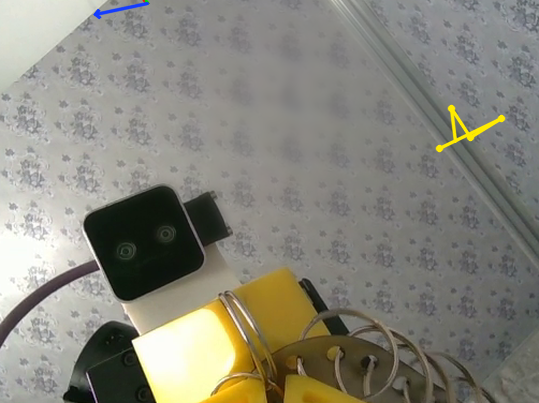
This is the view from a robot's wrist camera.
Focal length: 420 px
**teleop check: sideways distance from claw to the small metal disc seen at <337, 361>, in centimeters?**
Should be 1.6 centimetres right.

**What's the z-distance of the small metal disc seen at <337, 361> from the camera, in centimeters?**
About 10.1 centimetres.

